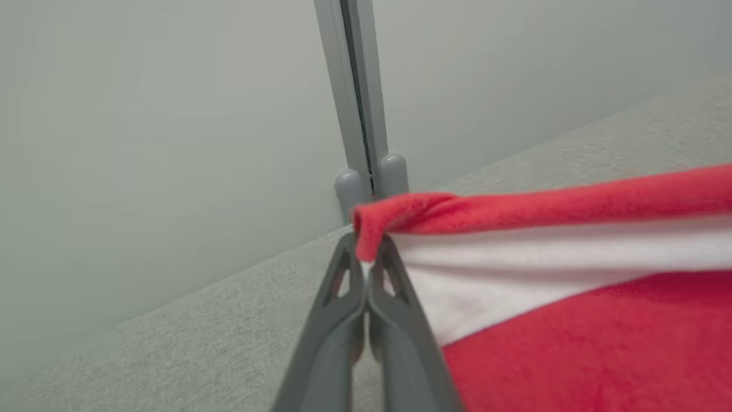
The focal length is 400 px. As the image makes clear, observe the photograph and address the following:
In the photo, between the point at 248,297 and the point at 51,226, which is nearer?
the point at 248,297

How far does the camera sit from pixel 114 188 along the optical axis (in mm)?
425

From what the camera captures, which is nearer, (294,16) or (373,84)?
(294,16)

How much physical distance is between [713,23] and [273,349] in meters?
0.874

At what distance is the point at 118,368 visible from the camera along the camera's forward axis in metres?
0.210

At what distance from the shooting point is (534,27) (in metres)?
0.535

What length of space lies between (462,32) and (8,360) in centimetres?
69.3

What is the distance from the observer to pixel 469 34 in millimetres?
506

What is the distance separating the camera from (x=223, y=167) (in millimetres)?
461

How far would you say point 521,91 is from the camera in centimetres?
58.4

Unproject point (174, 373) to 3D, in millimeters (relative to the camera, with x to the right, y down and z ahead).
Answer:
(-97, 85, 198)

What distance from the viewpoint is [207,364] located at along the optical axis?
0.198 meters

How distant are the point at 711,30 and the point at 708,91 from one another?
0.462 meters

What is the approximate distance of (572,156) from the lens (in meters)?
0.304

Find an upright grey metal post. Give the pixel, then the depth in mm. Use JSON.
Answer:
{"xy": [352, 60], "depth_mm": 478}

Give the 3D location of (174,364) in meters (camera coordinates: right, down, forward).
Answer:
(-0.099, 0.082, 0.203)

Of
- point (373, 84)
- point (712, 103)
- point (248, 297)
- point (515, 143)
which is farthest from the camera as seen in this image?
point (515, 143)

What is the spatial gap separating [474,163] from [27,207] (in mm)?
565
